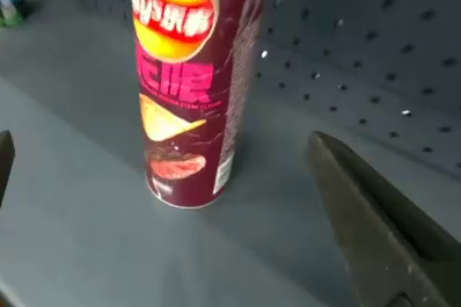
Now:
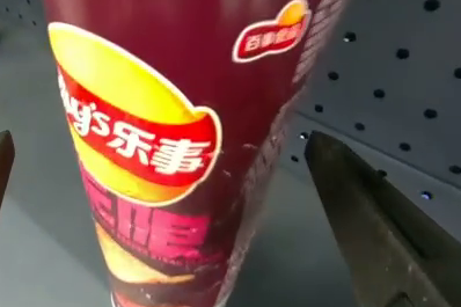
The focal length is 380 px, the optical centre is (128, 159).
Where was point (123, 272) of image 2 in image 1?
[158, 133]
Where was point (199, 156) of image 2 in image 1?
[206, 22]
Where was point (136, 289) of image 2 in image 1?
[167, 145]
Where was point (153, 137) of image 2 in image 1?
[183, 14]
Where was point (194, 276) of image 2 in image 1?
[205, 121]
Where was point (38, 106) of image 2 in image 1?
[78, 56]
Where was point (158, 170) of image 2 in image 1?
[185, 35]
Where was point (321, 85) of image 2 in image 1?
[299, 21]
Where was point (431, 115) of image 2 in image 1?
[375, 36]
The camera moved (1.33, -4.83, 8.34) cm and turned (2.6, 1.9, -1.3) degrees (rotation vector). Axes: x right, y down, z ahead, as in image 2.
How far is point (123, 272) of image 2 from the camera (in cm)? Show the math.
Same point in image 1: (158, 133)
Lens distortion: small
With the camera's turn undone = (158, 133) rotated by (-2.6, -1.9, 1.3) degrees = (146, 151)
Parallax in y = 151 − 272 = -121 px
Pixels from centre = 151 − 159 = -8 px
Depth = (focal length × move down − pixels from centre × move ahead) / parallax = (380 × (-4.83) − (-8) × 8.34) / (-121) = (-1835.4 − (-66.72)) / (-121) = -1768.68 / (-121) = 14.6 cm
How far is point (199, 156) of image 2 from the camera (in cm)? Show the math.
Same point in image 1: (206, 22)
Lens distortion: small
With the camera's turn undone = (206, 22) rotated by (-2.6, -1.9, 1.3) degrees = (195, 44)
Parallax in y = 44 − 156 = -112 px
Pixels from centre = 44 − 159 = -115 px
Depth = (focal length × move down − pixels from centre × move ahead) / parallax = (380 × (-4.83) − (-115) × 8.34) / (-112) = (-1835.4 − (-959.1)) / (-112) = -876.3 / (-112) = 7.8 cm
